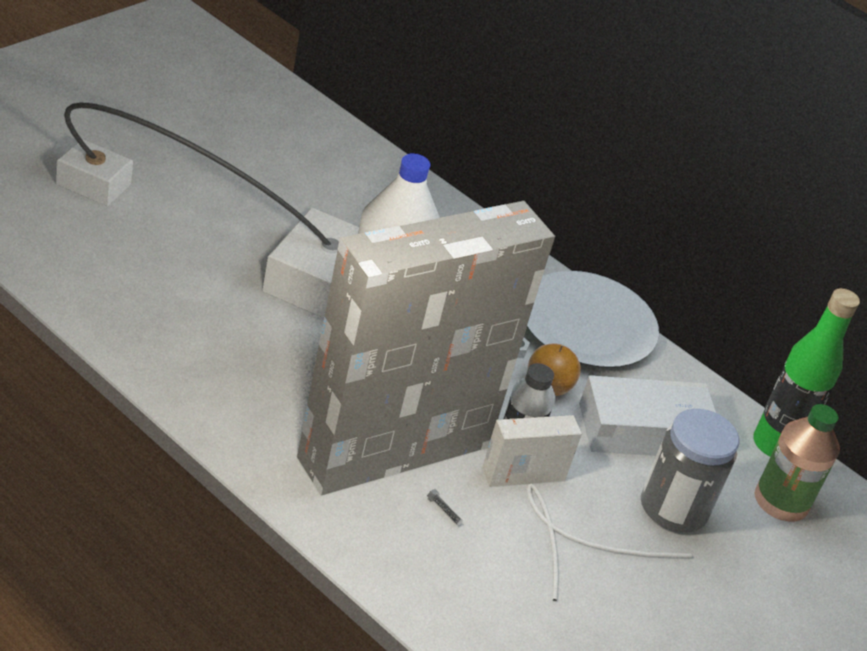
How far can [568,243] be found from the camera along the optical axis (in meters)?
2.483

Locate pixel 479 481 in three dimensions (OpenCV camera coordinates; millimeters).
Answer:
(51, 172, 1760)

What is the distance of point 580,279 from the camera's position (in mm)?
2038

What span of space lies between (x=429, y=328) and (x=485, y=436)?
0.228m

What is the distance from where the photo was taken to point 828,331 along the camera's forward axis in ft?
5.805

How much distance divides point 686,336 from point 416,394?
834 mm

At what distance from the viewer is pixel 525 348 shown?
1921mm

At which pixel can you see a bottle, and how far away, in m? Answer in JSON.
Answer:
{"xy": [808, 372], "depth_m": 1.793}

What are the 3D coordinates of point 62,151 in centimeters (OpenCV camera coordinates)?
(-48.1, -22.5, 205.7)

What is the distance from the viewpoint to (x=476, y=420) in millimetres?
1751

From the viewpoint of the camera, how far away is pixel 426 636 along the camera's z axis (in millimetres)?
1585

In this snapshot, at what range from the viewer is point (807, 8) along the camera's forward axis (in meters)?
2.035

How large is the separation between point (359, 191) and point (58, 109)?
1.369 ft

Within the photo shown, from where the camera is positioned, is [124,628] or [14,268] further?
[124,628]

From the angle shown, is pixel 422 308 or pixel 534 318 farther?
pixel 534 318

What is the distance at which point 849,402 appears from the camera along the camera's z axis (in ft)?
7.331

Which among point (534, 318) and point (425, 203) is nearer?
point (425, 203)

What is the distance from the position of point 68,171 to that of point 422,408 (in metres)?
0.603
